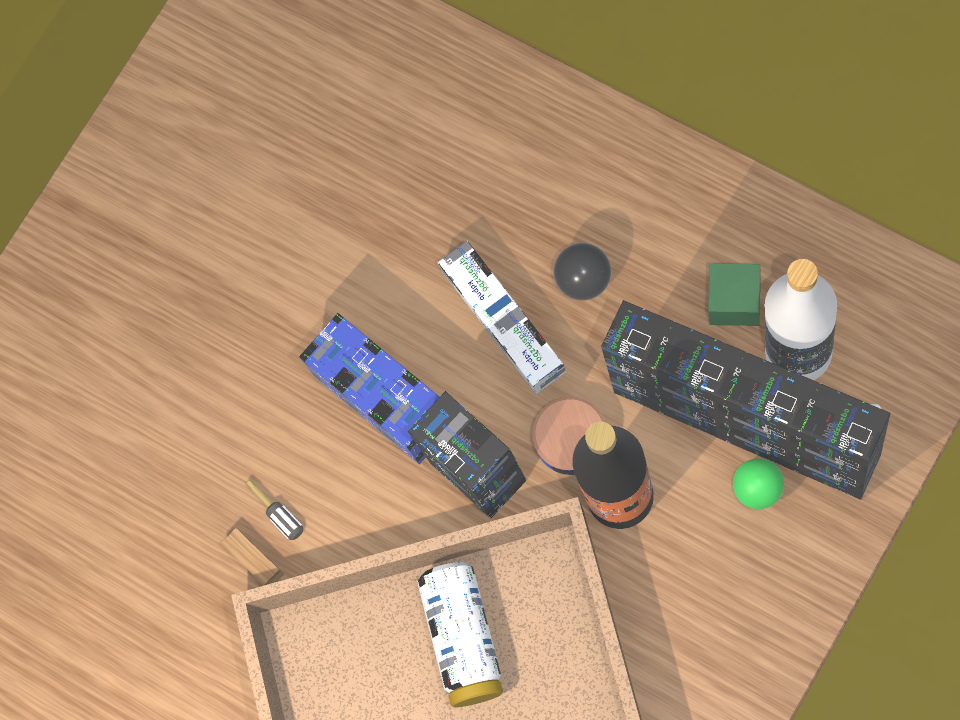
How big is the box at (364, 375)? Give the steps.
Physical span: about 15.3 cm
Endpoints: (317, 336), (417, 420)
Span in the image = sqrt((417 - 317)^2 + (420 - 336)^2) = 131 px
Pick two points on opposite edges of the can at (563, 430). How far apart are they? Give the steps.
Physical span: about 8.4 cm
Endpoints: (545, 463), (582, 399)
Span in the image = sqrt((582 - 545)^2 + (463 - 399)^2) = 74 px
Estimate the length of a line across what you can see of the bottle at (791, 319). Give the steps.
Physical span: about 7.3 cm
Endpoints: (765, 319), (835, 319)
Span in the image = 835 - 765 = 70 px
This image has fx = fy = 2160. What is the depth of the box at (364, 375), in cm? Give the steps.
Distance = focal length * physical span / span in the image = 2160 * 15.3 / 131 = 252.3 cm
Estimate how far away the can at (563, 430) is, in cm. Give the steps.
Distance = focal length * physical span / span in the image = 2160 * 8.4 / 74 = 245.2 cm
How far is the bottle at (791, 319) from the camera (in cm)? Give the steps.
Distance = focal length * physical span / span in the image = 2160 * 7.3 / 70 = 225.3 cm
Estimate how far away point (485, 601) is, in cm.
243.0
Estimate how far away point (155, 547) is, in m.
2.50
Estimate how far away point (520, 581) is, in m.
2.43
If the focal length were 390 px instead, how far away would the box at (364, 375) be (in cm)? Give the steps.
Distance = focal length * physical span / span in the image = 390 * 15.3 / 131 = 45.5 cm
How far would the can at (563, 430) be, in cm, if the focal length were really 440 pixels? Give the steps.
Distance = focal length * physical span / span in the image = 440 * 8.4 / 74 = 49.9 cm
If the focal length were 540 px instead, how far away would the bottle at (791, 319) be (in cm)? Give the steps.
Distance = focal length * physical span / span in the image = 540 * 7.3 / 70 = 56.3 cm
